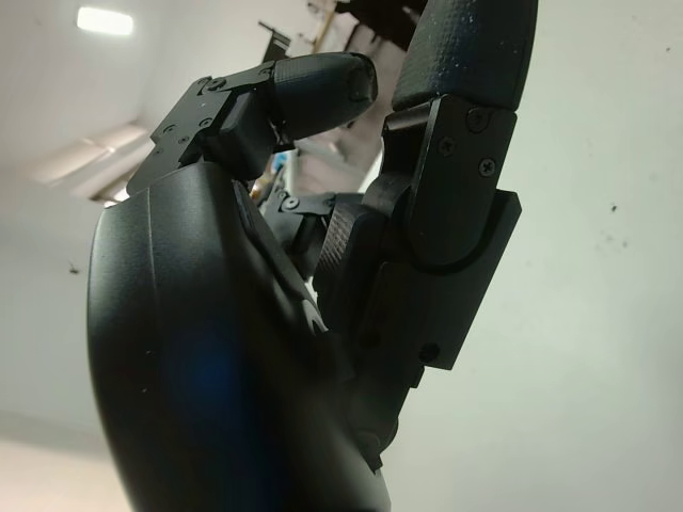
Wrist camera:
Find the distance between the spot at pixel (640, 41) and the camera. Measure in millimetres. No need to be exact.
Looks like 167 millimetres.
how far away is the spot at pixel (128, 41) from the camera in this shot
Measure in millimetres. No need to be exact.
It's 2633 millimetres away.
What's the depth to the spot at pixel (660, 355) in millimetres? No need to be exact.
Roughly 118 millimetres from the viewpoint.
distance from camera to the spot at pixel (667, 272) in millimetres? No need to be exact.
The depth is 125 millimetres.
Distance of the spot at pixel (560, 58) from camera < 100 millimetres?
Nope
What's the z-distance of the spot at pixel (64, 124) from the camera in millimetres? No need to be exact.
Roughly 2585 millimetres from the viewpoint.
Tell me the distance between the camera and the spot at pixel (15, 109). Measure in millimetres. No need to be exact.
I'd estimate 2207 millimetres.
